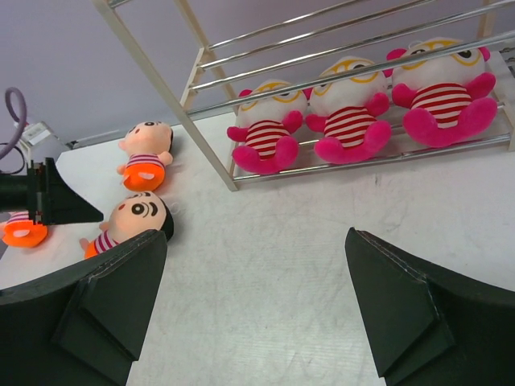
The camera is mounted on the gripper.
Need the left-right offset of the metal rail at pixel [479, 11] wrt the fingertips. right 10.3 inches
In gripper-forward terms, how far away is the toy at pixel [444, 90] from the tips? 12.0 inches
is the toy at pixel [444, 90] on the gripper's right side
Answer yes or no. yes
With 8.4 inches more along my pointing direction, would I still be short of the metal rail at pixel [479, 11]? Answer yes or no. yes
